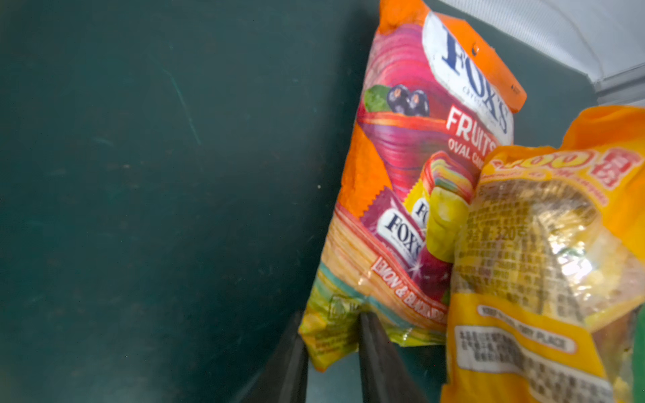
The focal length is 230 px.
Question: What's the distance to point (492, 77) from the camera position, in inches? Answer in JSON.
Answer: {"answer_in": 5.4}

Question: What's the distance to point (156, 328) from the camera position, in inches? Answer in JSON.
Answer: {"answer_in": 3.0}

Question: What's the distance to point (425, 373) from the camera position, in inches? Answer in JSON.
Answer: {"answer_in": 4.9}

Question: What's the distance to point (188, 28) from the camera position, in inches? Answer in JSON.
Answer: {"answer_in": 3.4}

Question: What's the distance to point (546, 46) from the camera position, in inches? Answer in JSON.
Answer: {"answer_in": 8.4}

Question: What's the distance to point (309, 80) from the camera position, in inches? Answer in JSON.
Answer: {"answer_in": 4.2}

